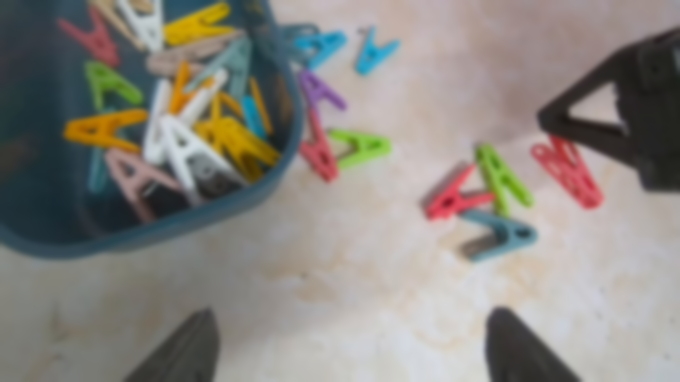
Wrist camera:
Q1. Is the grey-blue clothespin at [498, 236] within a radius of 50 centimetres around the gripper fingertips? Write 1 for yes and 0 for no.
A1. 1

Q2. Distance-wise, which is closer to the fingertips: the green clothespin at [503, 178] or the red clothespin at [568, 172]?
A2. The green clothespin.

